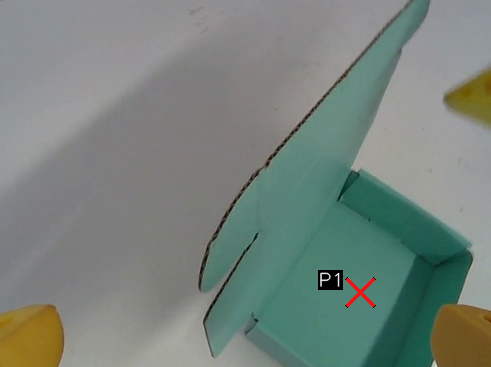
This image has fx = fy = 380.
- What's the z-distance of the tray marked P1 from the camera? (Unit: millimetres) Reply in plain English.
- I'd estimate 291 millimeters.
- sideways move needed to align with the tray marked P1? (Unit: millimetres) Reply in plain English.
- 88 millimeters to the right, more or less.
